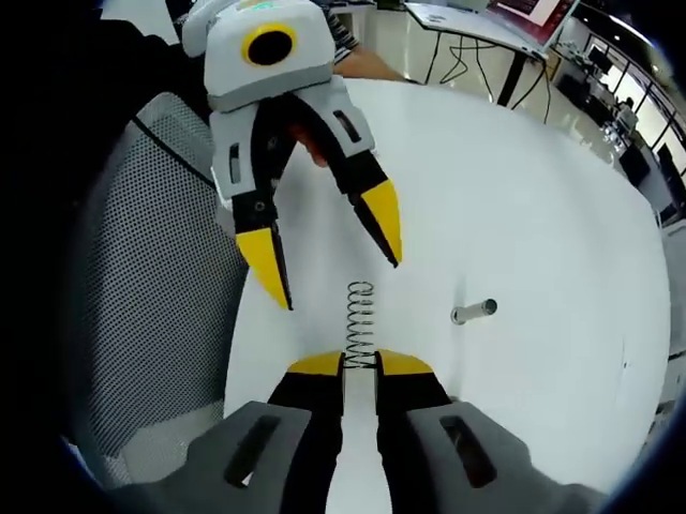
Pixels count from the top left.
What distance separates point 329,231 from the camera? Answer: 8.8 in.
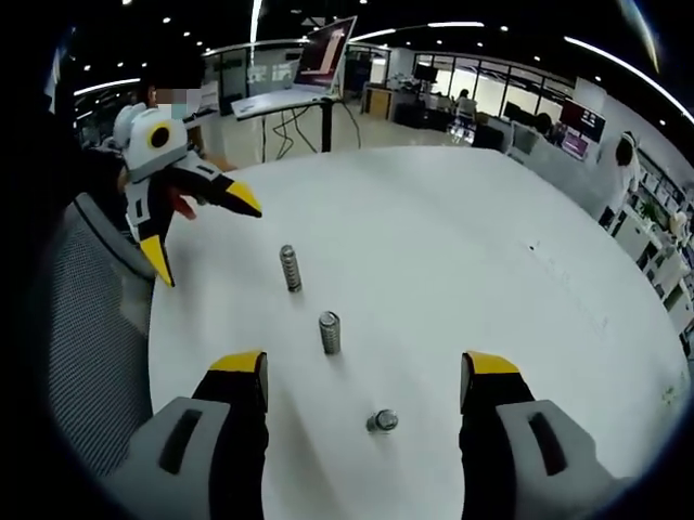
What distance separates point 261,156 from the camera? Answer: 82.2 in.
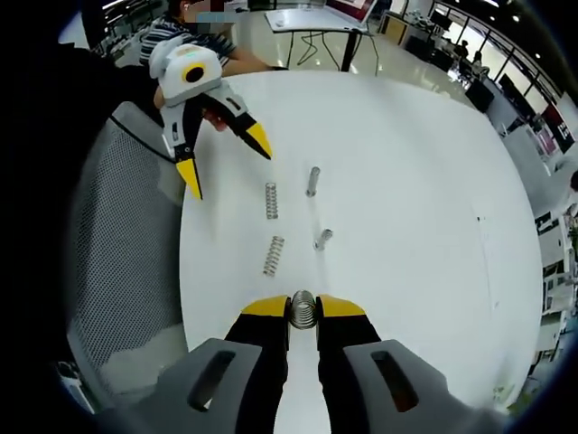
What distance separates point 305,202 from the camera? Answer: 11.1 in.
